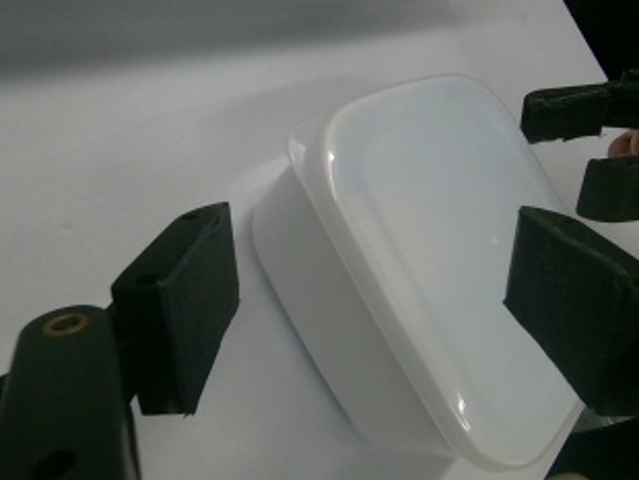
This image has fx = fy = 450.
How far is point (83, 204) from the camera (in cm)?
14.5
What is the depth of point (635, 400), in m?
0.076
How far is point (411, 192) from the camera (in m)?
0.139
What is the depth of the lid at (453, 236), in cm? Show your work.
Actual span ~ 12.1 cm
Opposite edges: (376, 94), (558, 428)
Apparent span = sqrt((558 - 376)**2 + (428 - 94)**2) = 380 px
Distance = focal length * actual span / apparent span = 450 * 12.1 / 380 = 14.3 cm
